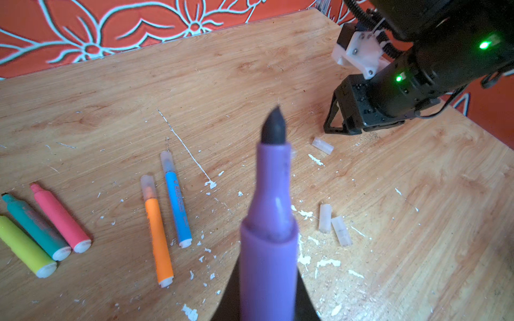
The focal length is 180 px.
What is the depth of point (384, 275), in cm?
23.2
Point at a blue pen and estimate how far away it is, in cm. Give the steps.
Location: (166, 159)
Edges: (166, 151), (186, 247)
Size in the image = √((186 − 166)² + (247 − 151)²) = 98 px
Actual size ≈ 13.5 cm
Distance from the camera = focal length × actual size ÷ size in the image = 180 × 13.5 ÷ 98 = 24.8 cm
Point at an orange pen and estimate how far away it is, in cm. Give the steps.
Location: (159, 244)
Edges: (147, 175), (167, 286)
Size in the image = √((167 − 147)² + (286 − 175)²) = 113 px
Actual size ≈ 13.4 cm
Distance from the camera = focal length × actual size ÷ size in the image = 180 × 13.4 ÷ 113 = 21.3 cm
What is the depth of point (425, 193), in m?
0.296
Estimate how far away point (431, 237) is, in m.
0.262
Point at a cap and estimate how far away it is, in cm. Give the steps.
Location: (147, 179)
Edges: (146, 175), (150, 198)
Size in the image = √((150 − 146)² + (198 − 175)²) = 23 px
Actual size ≈ 3.3 cm
Distance from the camera = focal length × actual size ÷ size in the image = 180 × 3.3 ÷ 23 = 25.8 cm
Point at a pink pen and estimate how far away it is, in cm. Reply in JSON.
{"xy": [79, 241], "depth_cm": 20.7}
